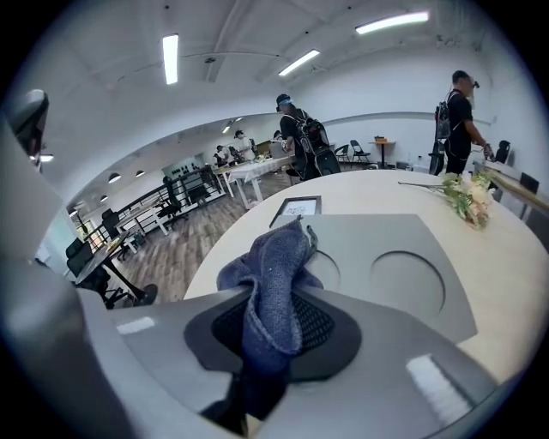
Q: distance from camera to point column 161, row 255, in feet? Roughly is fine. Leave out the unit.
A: 5
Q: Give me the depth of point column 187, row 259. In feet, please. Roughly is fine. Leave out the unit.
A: 5
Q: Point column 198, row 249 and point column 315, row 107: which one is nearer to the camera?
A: point column 198, row 249
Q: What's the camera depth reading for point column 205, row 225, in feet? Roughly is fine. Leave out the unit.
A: 7
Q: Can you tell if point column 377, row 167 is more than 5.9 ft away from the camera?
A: Yes.
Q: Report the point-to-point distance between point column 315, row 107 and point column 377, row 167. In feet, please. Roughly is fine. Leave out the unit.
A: 10
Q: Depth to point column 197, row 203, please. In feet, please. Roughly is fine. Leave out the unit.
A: 10
